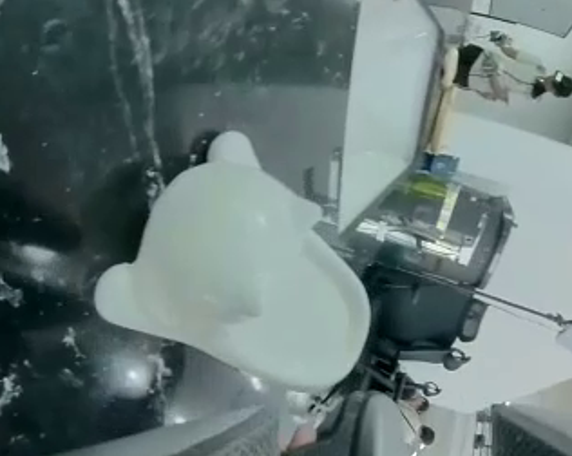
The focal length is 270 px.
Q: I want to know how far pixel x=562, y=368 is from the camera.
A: The distance from the camera to pixel x=562, y=368 is 1.83 m.
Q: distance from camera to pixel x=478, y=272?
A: In camera coordinates, pixel x=478, y=272 has a depth of 1.37 m.
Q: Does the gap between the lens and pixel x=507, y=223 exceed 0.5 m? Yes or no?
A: Yes
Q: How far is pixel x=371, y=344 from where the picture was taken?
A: The z-distance from the camera to pixel x=371, y=344 is 1.60 m.
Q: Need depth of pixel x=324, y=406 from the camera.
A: Along the camera's viewing axis, pixel x=324, y=406 is 2.65 m out.
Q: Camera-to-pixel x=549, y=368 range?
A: The z-distance from the camera to pixel x=549, y=368 is 1.92 m.
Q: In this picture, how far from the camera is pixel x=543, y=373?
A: Pixel x=543, y=373 appears at a camera distance of 2.00 m.
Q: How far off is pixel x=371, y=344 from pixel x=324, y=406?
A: The distance separating pixel x=324, y=406 and pixel x=371, y=344 is roughly 1.60 m.
